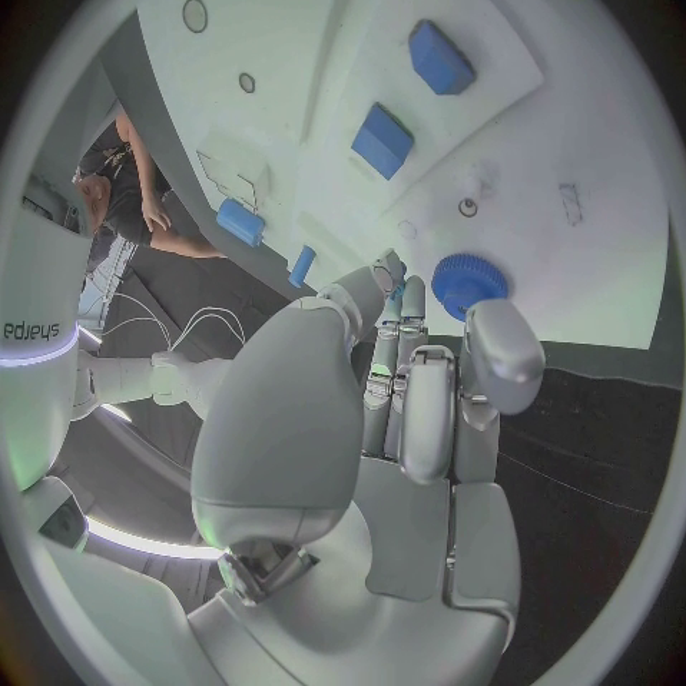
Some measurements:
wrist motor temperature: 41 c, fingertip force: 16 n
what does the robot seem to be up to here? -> it seems to be handling small blue parts on a white work surface.
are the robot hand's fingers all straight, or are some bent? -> some of them are bent, with two curled over toward the palm.
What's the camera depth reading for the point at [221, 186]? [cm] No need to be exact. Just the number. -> 17
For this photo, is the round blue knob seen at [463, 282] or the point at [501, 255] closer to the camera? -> point at [501, 255]
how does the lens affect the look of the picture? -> it's a wide fisheye-style view with curved distortion and dark corners.
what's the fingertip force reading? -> 16 n
